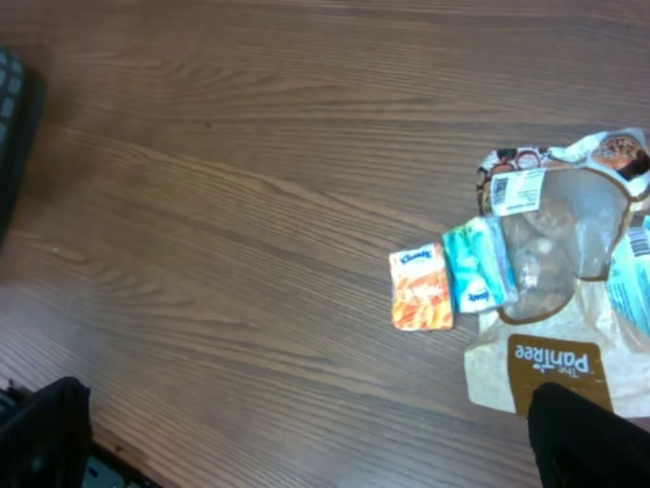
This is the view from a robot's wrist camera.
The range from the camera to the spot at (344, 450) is 0.420 m.
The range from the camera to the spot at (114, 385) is 0.527 m.
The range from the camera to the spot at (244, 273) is 0.489 m.
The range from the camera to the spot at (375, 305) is 0.433 m.
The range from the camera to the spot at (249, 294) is 0.482 m.
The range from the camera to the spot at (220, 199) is 0.516 m.
